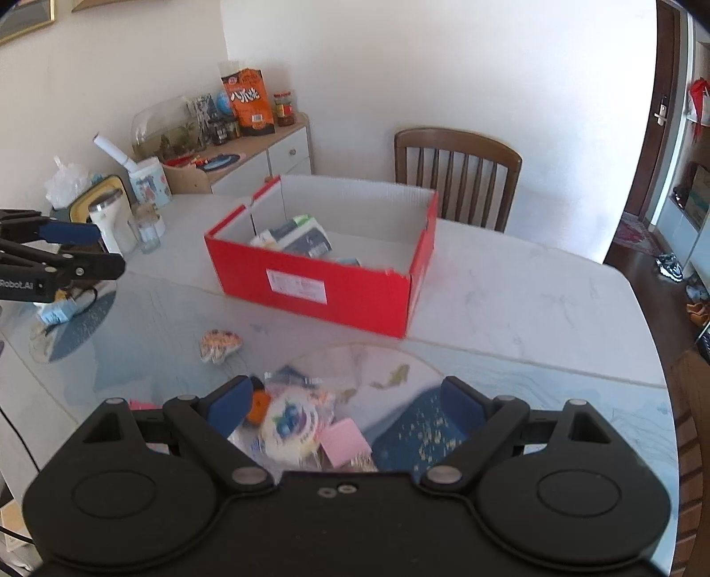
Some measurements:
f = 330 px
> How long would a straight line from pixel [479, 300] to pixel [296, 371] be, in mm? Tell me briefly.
Roughly 273 mm.
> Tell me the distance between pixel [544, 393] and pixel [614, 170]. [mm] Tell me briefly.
Best guess: 1083 mm.
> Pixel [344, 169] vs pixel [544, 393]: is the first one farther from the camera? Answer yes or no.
Yes
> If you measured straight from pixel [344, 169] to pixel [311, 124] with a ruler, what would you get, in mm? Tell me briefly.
roughly 237 mm
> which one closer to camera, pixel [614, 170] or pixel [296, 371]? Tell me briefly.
The closer one is pixel [296, 371].
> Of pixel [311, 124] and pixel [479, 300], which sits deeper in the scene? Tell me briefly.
The farther one is pixel [311, 124].
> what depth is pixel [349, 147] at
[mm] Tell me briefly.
Depth: 1216 mm.
